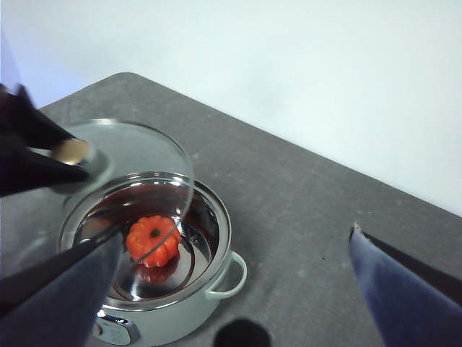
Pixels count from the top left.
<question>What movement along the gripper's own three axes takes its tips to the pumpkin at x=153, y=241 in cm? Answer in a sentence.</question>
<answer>Move 12.5 cm to the left, 20.2 cm down and 30.6 cm forward.</answer>
